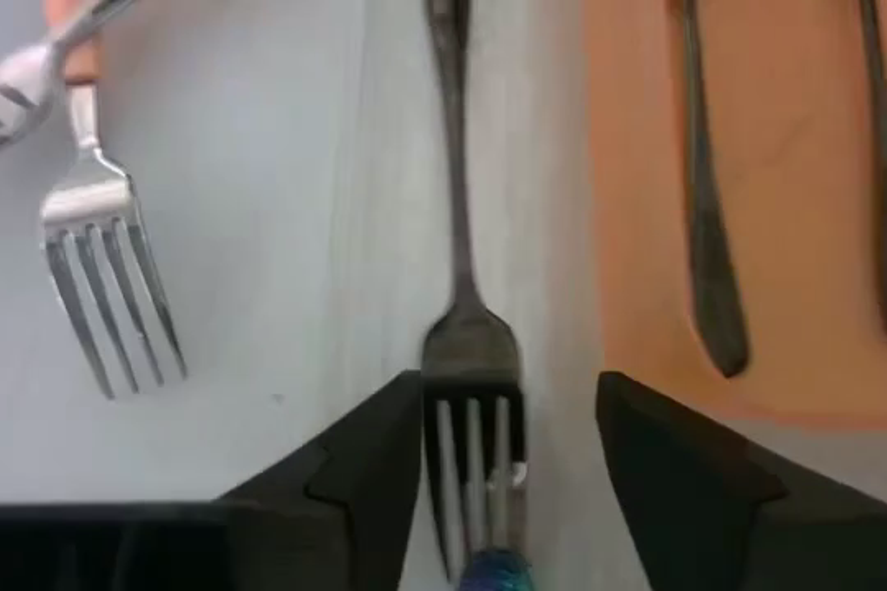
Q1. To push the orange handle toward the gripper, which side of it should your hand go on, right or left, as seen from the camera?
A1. Left.

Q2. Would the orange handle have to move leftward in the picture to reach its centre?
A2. No.

